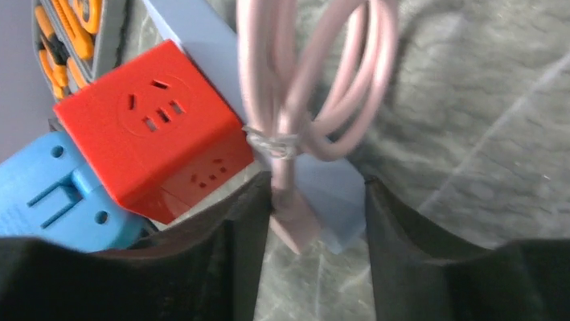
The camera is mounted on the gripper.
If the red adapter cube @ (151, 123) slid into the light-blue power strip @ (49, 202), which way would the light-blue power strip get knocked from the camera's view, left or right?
left
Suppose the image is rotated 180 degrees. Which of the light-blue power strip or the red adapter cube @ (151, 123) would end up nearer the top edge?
the light-blue power strip
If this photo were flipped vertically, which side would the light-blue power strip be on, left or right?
left
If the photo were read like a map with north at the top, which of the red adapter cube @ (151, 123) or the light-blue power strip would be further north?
the red adapter cube
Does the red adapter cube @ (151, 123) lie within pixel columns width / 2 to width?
no
